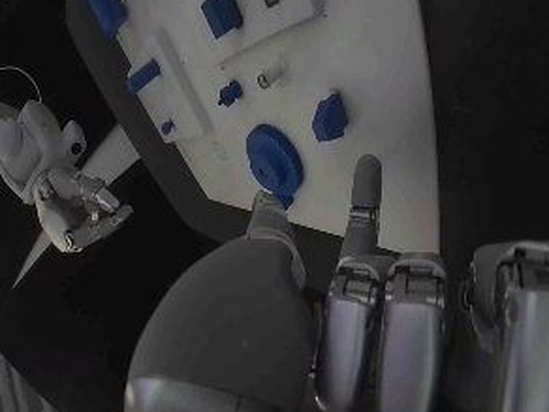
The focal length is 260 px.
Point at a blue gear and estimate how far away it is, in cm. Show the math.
Position in the image: (275, 162)
Edges: (248, 135), (298, 186)
Span in the image = √((298 − 248)² + (186 − 135)²) = 71 px
True span ≈ 6.1 cm
Depth = focal length × true span ÷ span in the image = 260 × 6.1 ÷ 71 = 22.3 cm
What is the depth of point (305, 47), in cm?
14.6
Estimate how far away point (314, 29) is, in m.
0.134
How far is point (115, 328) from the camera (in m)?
1.416
